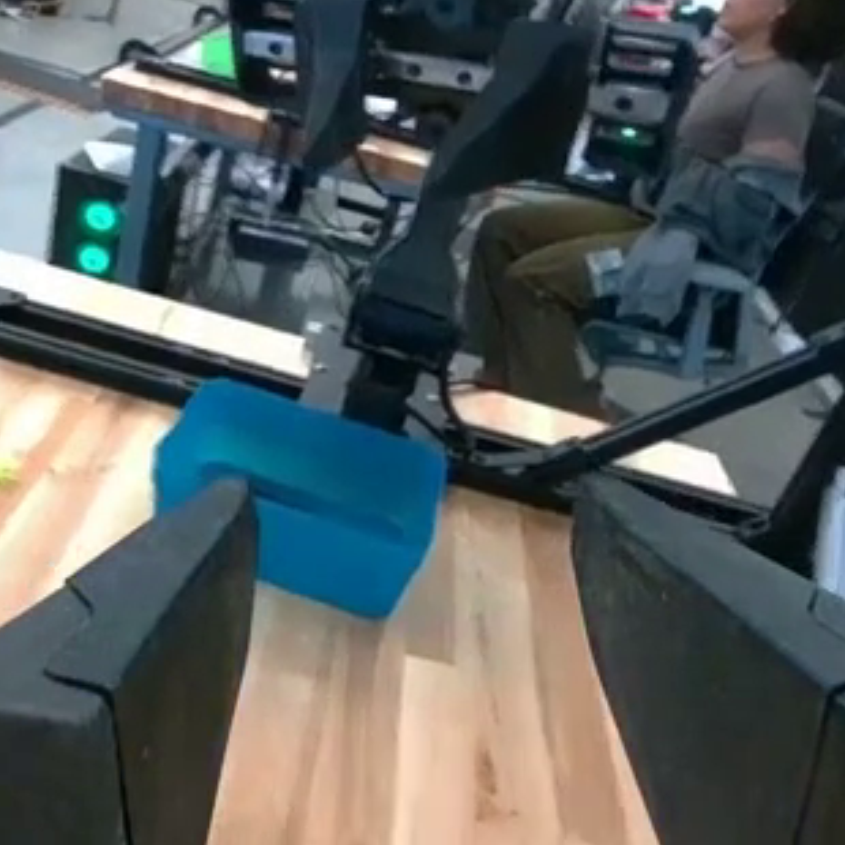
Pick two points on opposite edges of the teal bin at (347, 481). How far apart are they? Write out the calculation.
True size ≈ 18.2 cm
Edge pixels: (156, 451), (428, 541)
Size in pixels = √((428 − 156)² + (541 − 451)²) = 287 px
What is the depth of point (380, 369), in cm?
71.1
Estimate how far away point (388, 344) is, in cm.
67.8
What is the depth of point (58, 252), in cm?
224.5
